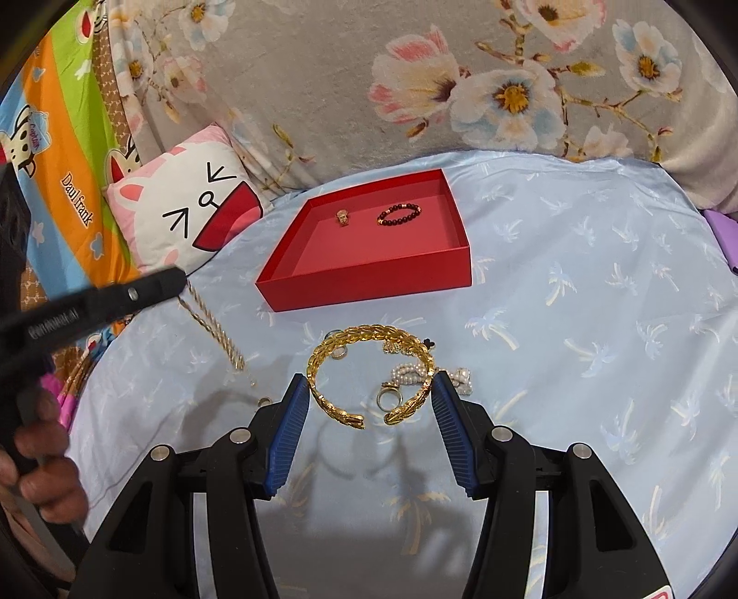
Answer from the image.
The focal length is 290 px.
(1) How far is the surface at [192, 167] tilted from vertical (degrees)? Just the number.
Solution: 39
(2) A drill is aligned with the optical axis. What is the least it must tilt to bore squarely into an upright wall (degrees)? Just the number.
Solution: 39
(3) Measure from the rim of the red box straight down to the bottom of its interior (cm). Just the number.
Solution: 4.6
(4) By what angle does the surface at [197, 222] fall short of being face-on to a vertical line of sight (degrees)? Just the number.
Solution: 71
